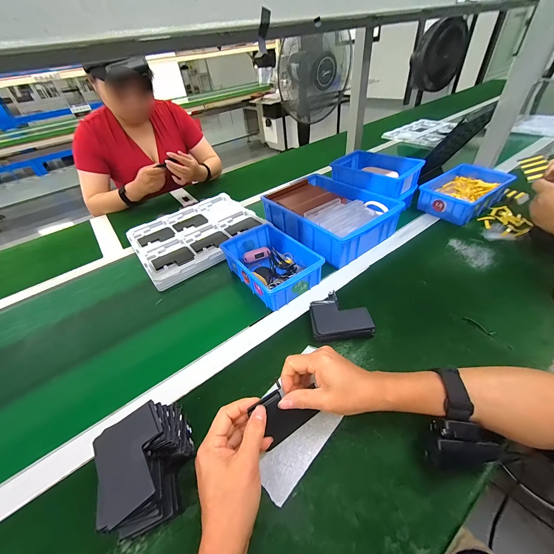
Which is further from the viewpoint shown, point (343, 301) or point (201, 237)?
point (201, 237)

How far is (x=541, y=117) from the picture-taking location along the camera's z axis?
1223 mm

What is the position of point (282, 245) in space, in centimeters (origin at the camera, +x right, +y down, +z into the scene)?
(1.2, -7.3, 57.2)

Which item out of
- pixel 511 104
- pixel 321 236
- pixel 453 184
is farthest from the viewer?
pixel 453 184

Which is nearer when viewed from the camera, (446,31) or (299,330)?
(299,330)

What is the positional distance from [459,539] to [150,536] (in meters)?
0.458

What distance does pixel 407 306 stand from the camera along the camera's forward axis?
1.502 ft

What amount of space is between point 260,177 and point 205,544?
1026 millimetres

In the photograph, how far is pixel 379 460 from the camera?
29.0 centimetres

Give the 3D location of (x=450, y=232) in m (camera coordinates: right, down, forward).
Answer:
(0.419, -0.108, 0.607)

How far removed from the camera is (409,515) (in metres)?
0.255

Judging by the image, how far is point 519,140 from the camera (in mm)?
1110

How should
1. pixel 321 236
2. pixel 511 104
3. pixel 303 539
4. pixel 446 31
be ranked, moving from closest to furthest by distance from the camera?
1. pixel 303 539
2. pixel 321 236
3. pixel 511 104
4. pixel 446 31

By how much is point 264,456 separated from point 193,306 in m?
0.370

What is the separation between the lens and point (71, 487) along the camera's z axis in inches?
11.78

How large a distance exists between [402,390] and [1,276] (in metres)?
0.955

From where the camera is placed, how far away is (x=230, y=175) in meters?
0.978

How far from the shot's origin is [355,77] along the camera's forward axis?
83.7 centimetres

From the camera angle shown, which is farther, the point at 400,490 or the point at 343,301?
the point at 343,301

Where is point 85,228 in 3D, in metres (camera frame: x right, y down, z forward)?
(-0.600, -0.153, 0.785)

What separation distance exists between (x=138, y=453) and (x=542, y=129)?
188.8 centimetres

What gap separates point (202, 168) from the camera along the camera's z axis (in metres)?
0.865

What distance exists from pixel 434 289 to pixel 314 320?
9.68 inches
